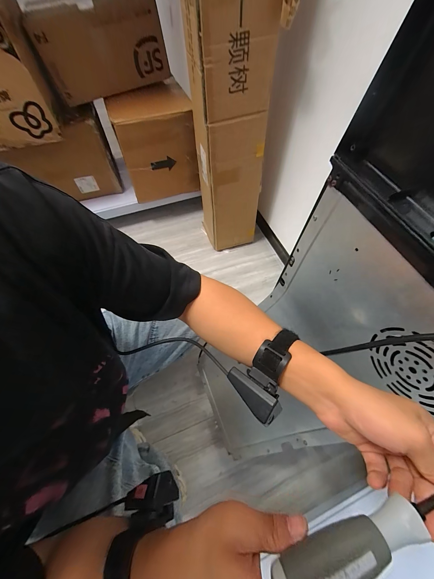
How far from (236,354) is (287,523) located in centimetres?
15.5

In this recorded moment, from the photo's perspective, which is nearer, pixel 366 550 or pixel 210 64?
pixel 366 550

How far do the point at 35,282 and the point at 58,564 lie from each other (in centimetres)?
29.7

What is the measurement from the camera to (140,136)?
842 millimetres

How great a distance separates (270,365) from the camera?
0.252 m

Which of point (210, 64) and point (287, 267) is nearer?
point (287, 267)

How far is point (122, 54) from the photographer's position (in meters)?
0.760

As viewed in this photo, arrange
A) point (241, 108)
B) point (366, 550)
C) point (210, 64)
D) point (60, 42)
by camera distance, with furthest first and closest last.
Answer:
point (60, 42) > point (241, 108) > point (210, 64) > point (366, 550)

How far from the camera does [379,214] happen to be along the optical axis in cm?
23.8

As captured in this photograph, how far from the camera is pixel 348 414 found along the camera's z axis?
208 millimetres

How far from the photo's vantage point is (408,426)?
0.181 m

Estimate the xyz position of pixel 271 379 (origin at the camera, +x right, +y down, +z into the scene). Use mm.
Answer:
(63, 105, 263)

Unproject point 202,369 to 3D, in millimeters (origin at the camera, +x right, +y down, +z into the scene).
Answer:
(-48, 267, 754)

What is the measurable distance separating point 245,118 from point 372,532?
0.832 m

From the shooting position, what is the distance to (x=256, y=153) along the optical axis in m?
0.774

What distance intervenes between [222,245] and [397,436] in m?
0.964

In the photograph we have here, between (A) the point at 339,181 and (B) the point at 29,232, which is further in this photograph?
(A) the point at 339,181

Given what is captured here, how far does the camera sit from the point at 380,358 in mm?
288

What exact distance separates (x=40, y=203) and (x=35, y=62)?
2.852 ft

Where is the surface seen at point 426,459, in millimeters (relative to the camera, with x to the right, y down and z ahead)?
(164, 133, 177)

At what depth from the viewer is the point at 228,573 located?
15.3 centimetres

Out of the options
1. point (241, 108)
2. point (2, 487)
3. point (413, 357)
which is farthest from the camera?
point (241, 108)

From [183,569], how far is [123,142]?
1.057 meters
